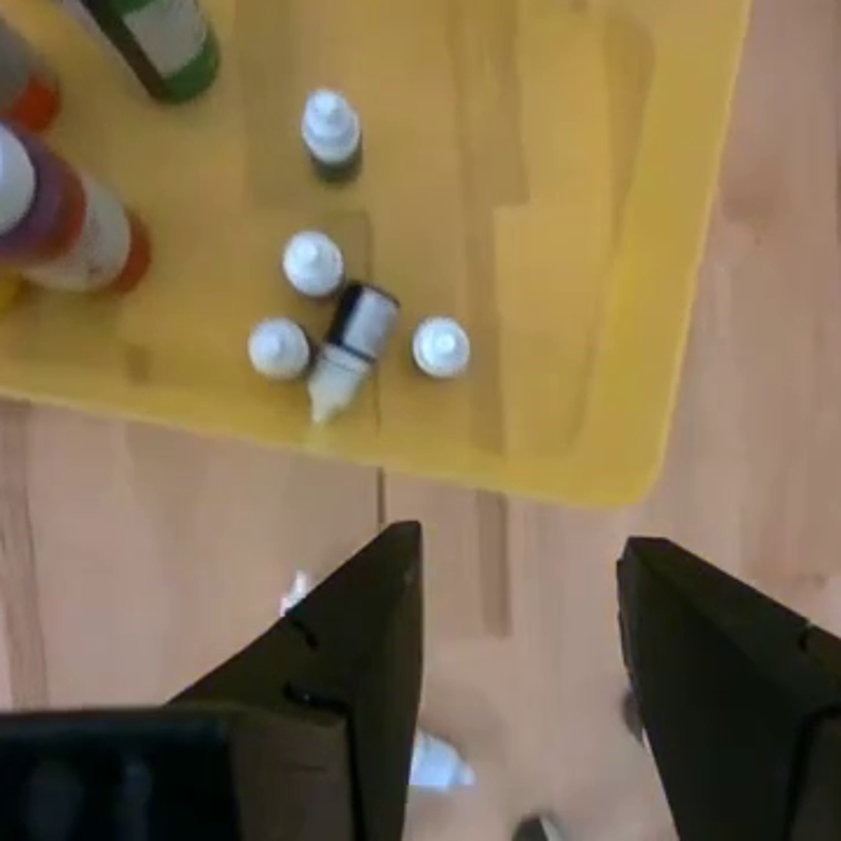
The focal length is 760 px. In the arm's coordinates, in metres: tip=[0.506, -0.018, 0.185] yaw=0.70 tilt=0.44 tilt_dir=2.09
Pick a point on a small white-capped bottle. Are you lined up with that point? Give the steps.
Small white-capped bottle: at (311, 255)
Where the gripper would land: (456, 520)
Gap right in the image: about -0.046 m
Gap up in the image: about 0.079 m
Image right, in the arm's axes = (cos(yaw), sin(yaw)) = (cos(0.70), sin(0.70)) = (0.765, 0.644)
Image up, in the arm's axes = (-sin(yaw), cos(yaw)) = (-0.644, 0.765)
Move = gap right * image right + gap up * image up = -0.046 * (0.765, 0.644) + 0.079 * (-0.644, 0.765) = (-0.086, 0.031) m
New position = tip + move = (0.506, -0.018) + (-0.086, 0.031) = (0.420, 0.013) m
Length of the move = sqrt((-0.086)^2 + 0.031^2) = 0.091 m
Lined up (within 0.02 m)? 0.091 >= 0.02, so no
